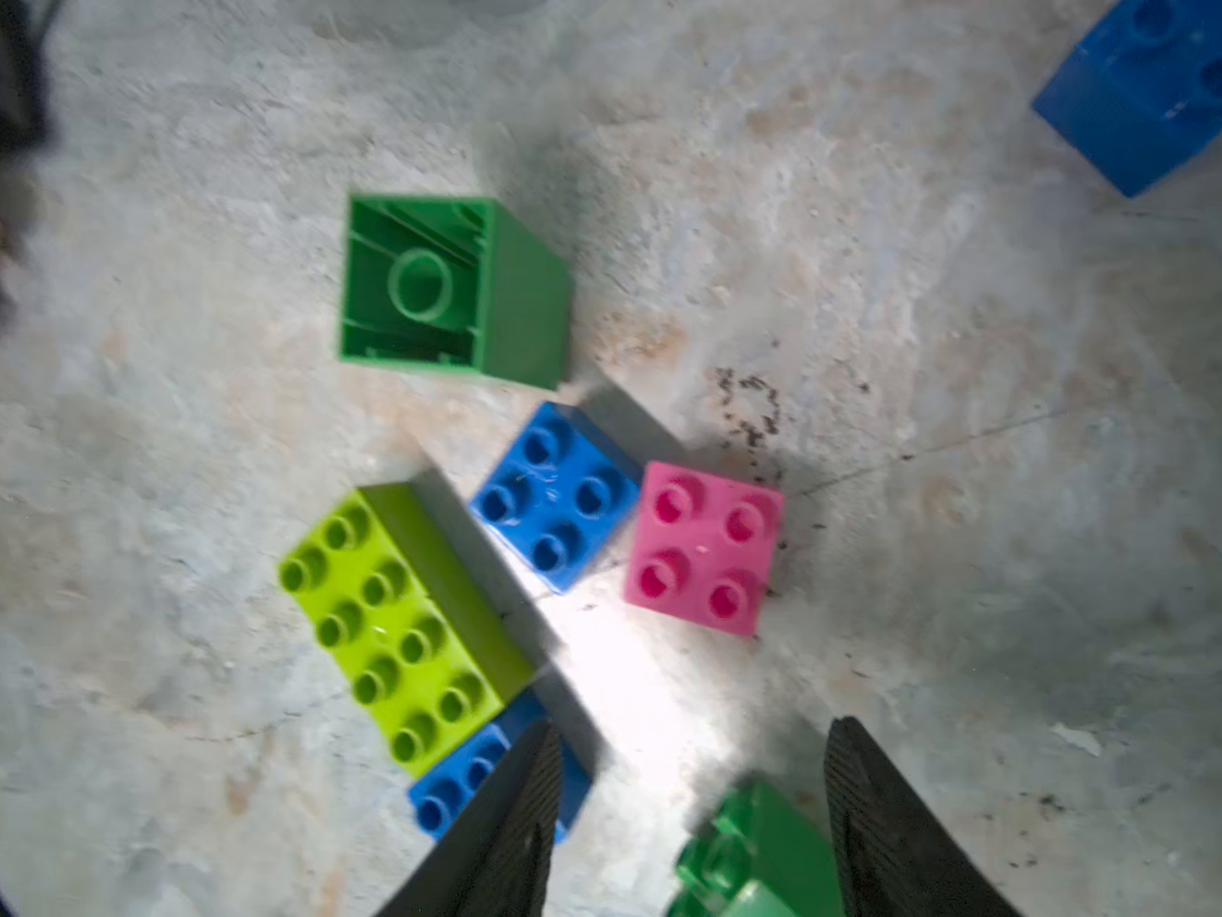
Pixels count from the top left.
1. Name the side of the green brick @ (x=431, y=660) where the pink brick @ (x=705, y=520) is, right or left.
right
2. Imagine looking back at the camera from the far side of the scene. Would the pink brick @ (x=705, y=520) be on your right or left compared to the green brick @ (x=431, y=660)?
left
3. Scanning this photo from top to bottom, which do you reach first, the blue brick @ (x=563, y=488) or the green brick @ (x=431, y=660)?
the blue brick
